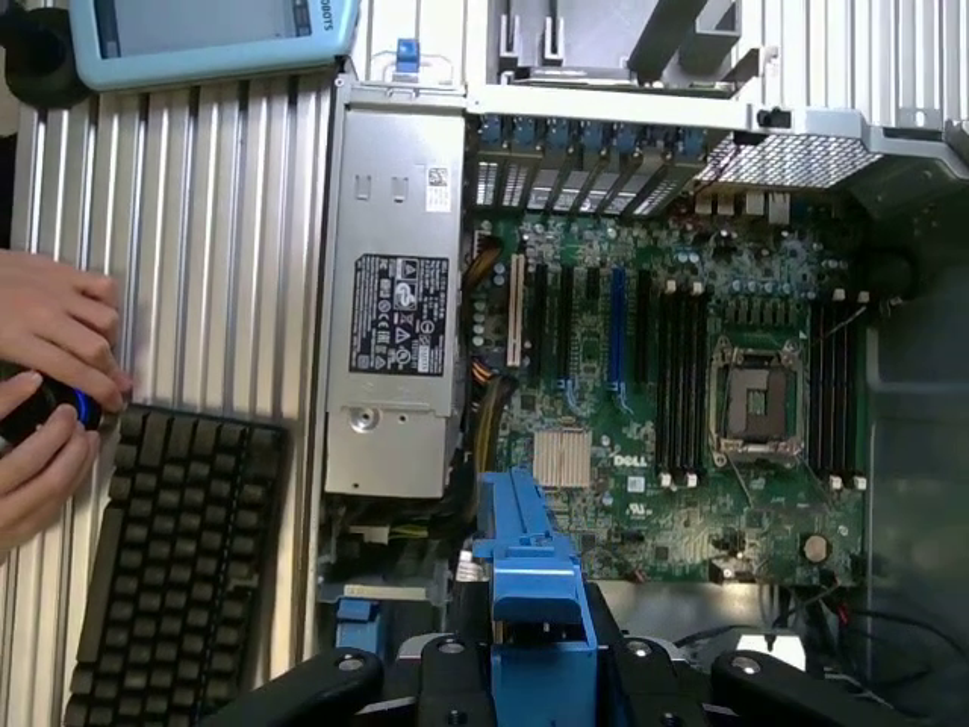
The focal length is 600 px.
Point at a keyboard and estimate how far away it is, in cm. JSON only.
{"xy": [167, 576], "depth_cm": 44.2}
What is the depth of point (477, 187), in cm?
42.6
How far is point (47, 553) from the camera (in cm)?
47.4
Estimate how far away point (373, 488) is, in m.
0.318
